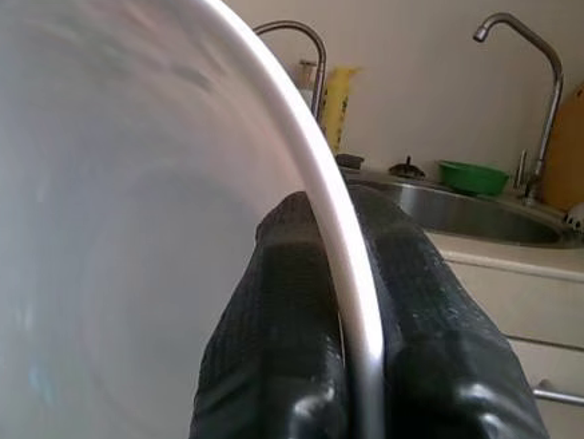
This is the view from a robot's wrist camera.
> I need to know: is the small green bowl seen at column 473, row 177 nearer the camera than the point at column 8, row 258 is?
No.
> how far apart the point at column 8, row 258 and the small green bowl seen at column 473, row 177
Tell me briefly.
About 96.5 cm, straight-line.
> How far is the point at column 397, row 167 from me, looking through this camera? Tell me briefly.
The depth is 111.0 cm.
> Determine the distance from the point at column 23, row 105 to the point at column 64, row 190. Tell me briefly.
~2.3 cm
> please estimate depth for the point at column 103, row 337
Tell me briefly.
Its depth is about 13.8 cm.
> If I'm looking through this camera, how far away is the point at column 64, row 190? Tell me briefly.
That's 13.4 cm.
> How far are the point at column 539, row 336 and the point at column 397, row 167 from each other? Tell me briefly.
My estimate is 57.9 cm.
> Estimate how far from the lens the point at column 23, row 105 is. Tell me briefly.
Looks like 12.4 cm.
